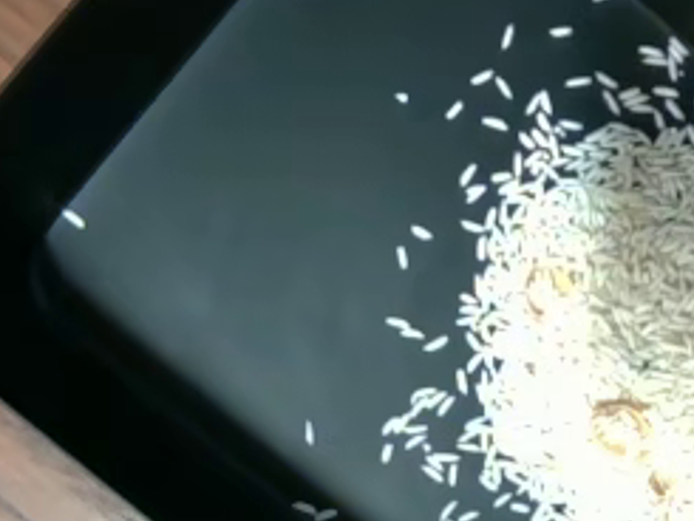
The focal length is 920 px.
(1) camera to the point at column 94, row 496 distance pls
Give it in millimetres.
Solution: approx. 271 millimeters
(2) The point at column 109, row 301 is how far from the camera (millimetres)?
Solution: approx. 269 millimeters
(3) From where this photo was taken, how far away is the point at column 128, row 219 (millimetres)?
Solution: approx. 269 millimeters
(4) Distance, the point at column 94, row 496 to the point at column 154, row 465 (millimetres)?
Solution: approx. 35 millimeters
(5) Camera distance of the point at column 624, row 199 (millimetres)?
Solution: approx. 240 millimeters
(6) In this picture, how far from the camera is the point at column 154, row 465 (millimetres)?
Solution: approx. 246 millimeters
